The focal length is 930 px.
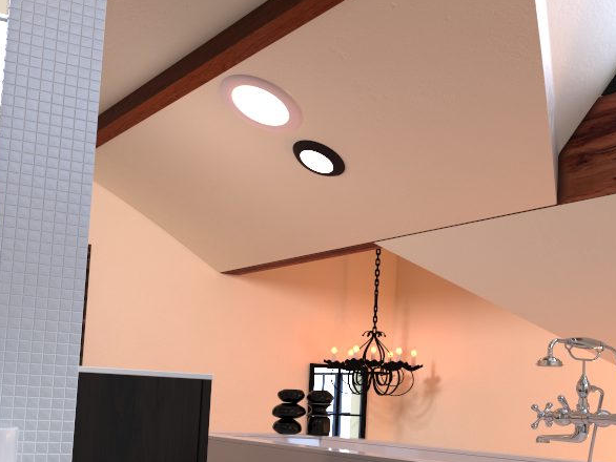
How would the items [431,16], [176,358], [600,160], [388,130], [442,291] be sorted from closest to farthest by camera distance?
[431,16]
[600,160]
[388,130]
[176,358]
[442,291]

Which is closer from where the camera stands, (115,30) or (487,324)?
(115,30)

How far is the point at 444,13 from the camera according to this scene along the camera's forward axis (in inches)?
115

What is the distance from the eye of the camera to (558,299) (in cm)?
369

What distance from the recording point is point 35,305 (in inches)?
57.9

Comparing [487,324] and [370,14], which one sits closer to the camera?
[370,14]

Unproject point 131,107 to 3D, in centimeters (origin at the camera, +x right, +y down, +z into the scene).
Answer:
(-77, -54, 412)

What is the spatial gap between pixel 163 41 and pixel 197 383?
2107 millimetres

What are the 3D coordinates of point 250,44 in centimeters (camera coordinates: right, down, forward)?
(-20, -65, 335)

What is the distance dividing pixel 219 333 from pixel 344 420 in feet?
3.48

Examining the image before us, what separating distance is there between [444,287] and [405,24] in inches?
122

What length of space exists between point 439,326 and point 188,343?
5.25ft

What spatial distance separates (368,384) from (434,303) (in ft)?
2.29

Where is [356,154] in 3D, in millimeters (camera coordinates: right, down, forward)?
(193, -301, 3807)

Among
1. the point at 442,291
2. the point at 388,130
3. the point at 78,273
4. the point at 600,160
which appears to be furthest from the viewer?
the point at 442,291

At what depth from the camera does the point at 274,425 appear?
4087 mm

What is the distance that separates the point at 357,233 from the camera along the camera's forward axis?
435 centimetres

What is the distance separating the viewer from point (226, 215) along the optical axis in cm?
487

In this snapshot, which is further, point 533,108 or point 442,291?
point 442,291

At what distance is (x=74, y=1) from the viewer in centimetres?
160

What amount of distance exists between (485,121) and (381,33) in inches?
18.8

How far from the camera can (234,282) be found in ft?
18.5

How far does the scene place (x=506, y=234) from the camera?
3714mm
